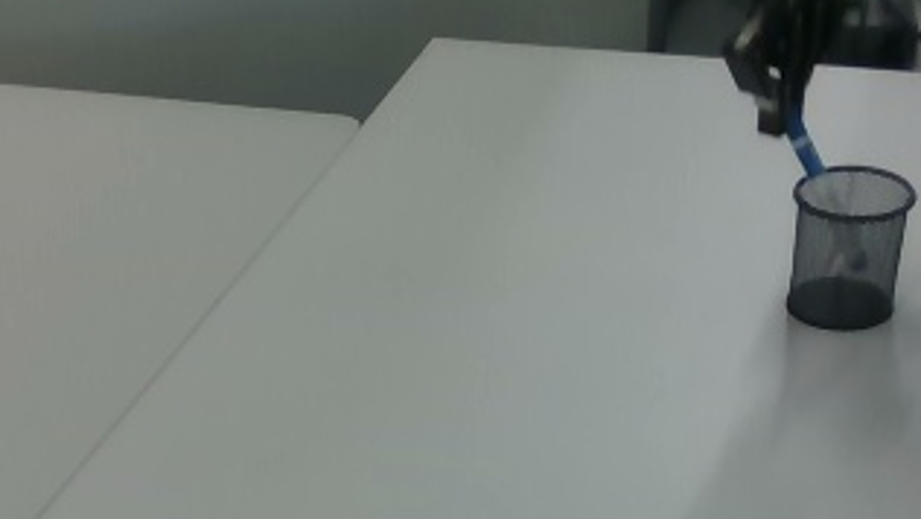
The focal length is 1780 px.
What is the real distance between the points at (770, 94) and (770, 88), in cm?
0.5
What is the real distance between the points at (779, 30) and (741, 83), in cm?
4.7
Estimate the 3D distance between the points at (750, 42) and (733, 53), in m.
0.014
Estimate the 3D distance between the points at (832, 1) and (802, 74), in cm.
5.7
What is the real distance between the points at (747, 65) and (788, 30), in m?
0.043
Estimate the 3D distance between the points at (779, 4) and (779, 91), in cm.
7.4
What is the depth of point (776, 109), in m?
1.342
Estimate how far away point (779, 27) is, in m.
1.288
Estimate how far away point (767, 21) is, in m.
1.278
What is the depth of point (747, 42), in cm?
128.2
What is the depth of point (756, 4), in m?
1.280
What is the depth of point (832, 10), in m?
1.337
